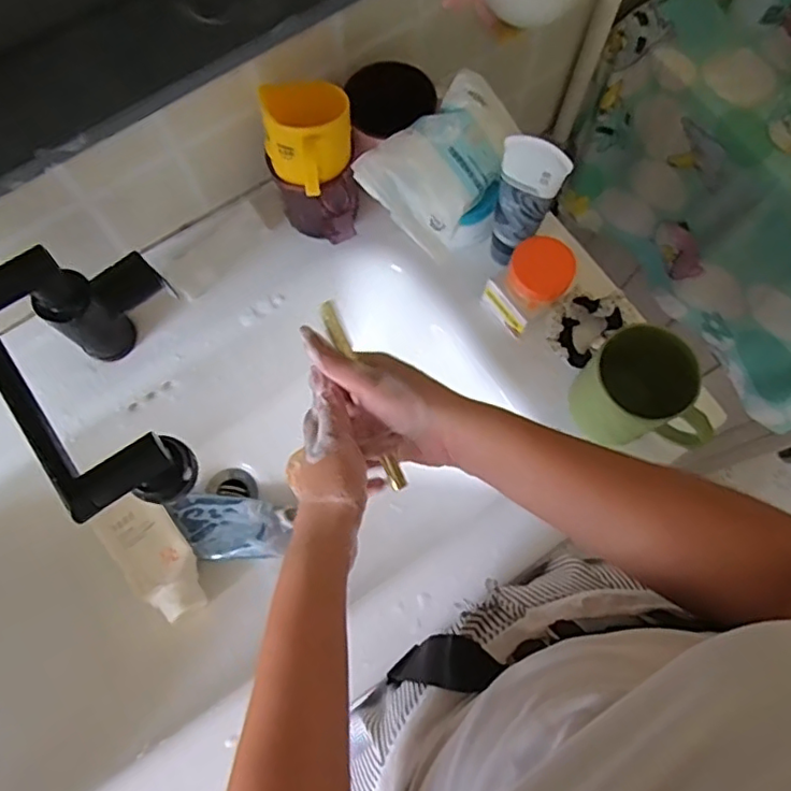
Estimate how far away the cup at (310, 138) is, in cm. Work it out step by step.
Endpoints: (309, 80), (309, 197)
Real span ≈ 10.1 cm
Apparent span = 197 - 80 = 117 px
Focal length ≈ 630 px
Distance = focal length × real span / apparent span = 630 × 10.1 / 117 = 54.4 cm
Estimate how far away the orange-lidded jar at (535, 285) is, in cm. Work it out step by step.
Endpoints: (569, 246), (498, 318)
Real span ≈ 9.7 cm
Apparent span = √((569 - 498)² + (318 - 246)²) = 101 px
Distance = focal length × real span / apparent span = 630 × 9.7 / 101 = 60.5 cm
